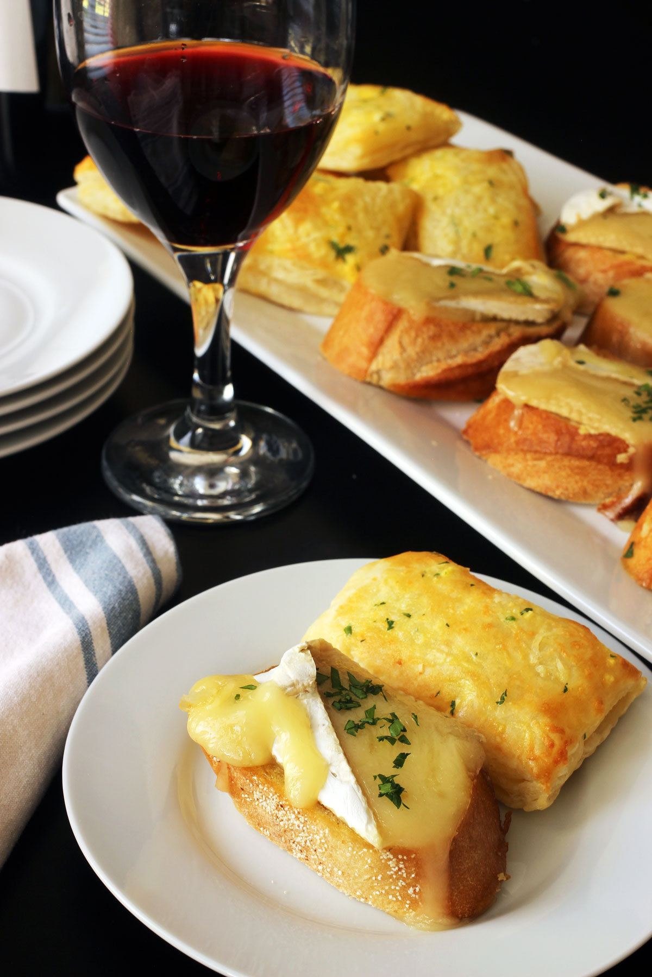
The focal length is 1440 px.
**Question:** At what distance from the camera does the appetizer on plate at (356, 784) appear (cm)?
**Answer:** 34.8 cm

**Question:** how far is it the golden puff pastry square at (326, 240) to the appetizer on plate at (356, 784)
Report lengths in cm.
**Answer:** 33.4 cm

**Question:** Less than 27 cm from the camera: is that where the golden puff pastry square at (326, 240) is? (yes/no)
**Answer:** no

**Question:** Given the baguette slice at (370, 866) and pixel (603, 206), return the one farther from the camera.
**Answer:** pixel (603, 206)

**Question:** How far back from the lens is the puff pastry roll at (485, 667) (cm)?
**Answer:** 39.1 cm

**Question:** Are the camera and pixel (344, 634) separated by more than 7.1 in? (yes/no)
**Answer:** yes

